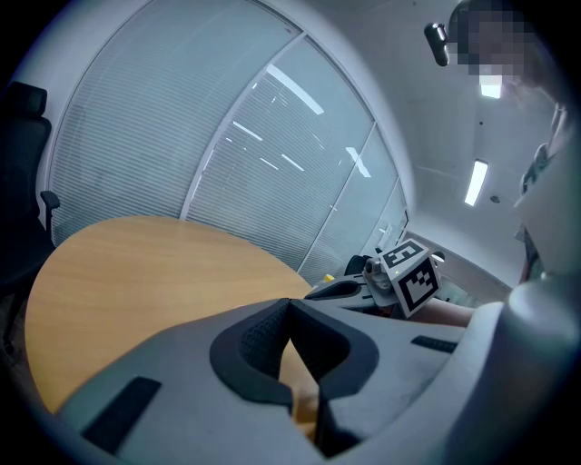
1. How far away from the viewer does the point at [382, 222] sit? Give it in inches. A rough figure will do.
That's 80in.
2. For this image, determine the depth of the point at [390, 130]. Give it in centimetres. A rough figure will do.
Maybe 131cm.
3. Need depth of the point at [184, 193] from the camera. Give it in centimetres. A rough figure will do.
Looks like 66cm.
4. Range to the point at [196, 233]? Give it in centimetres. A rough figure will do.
The point at [196, 233] sits about 61cm away.
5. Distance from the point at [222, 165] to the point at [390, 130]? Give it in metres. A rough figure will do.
Best guess: 2.04m.
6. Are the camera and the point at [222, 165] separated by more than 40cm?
yes
